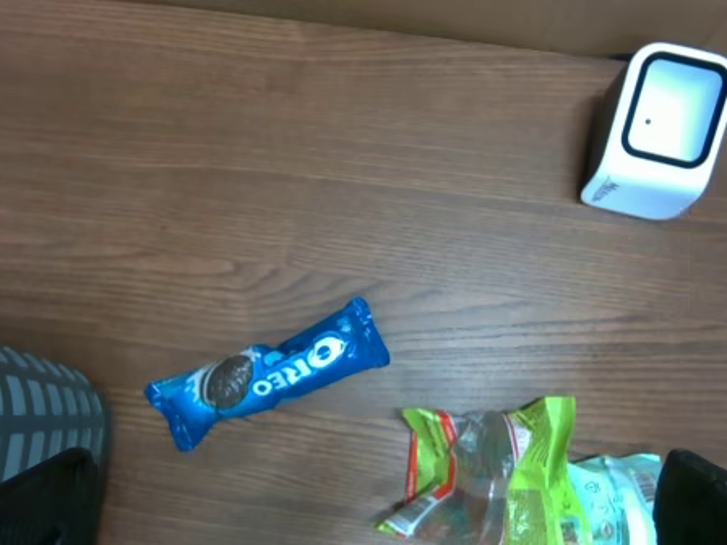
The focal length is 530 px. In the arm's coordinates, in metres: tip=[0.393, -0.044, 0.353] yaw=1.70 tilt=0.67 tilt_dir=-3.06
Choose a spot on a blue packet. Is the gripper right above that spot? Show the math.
Blue packet: at (236, 388)
Spot straight below the gripper: (349, 425)
Error right in the image: about -0.091 m
Error up in the image: about 0.028 m
Image right, in the arm's axes = (cos(yaw), sin(yaw)) = (cos(1.70), sin(1.70)) = (-0.129, 0.992)
Image up, in the arm's axes = (-sin(yaw), cos(yaw)) = (-0.992, -0.129)
Move = error right * image right + error up * image up = -0.091 * (-0.129, 0.992) + 0.028 * (-0.992, -0.129) = (-0.016, -0.094) m
Goal = tip + move = (0.393, -0.044) + (-0.016, -0.094) = (0.377, -0.138) m
Distance to move = sqrt((-0.016)^2 + (-0.094)^2) = 0.095 m
Lined up (within 0.02 m)? 0.095 >= 0.02, so no
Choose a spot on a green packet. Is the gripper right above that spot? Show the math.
Green packet: at (539, 513)
Spot straight below the gripper: (349, 425)
Error right in the image: about 0.148 m
Error up in the image: about -0.065 m
Image right, in the arm's axes = (cos(yaw), sin(yaw)) = (cos(1.70), sin(1.70)) = (-0.129, 0.992)
Image up, in the arm's axes = (-sin(yaw), cos(yaw)) = (-0.992, -0.129)
Move = error right * image right + error up * image up = 0.148 * (-0.129, 0.992) + (-0.065) * (-0.992, -0.129) = (0.045, 0.155) m
Goal = tip + move = (0.393, -0.044) + (0.045, 0.155) = (0.438, 0.111) m
Distance to move = sqrt(0.045^2 + 0.155^2) = 0.161 m
Lined up (within 0.02 m)? 0.161 >= 0.02, so no
